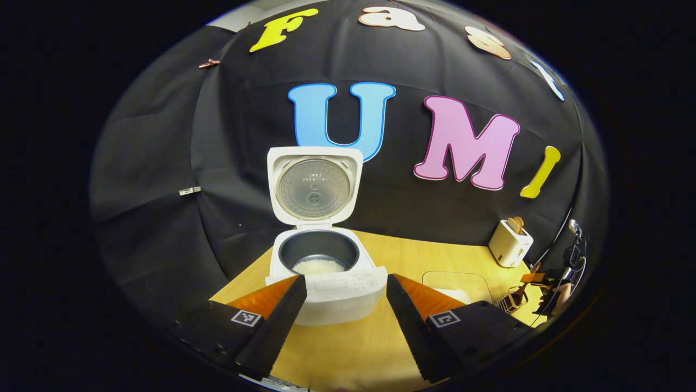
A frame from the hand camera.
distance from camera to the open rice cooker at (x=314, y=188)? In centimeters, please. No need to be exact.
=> about 45 cm
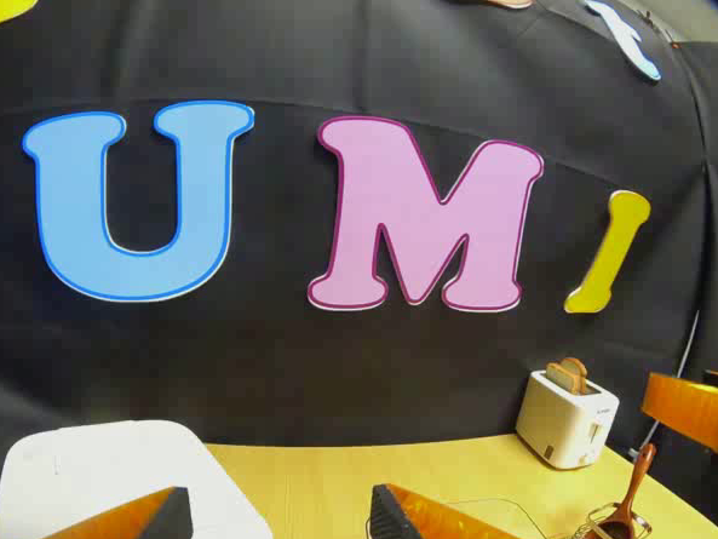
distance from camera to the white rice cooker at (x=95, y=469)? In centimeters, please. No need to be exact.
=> about 26 cm
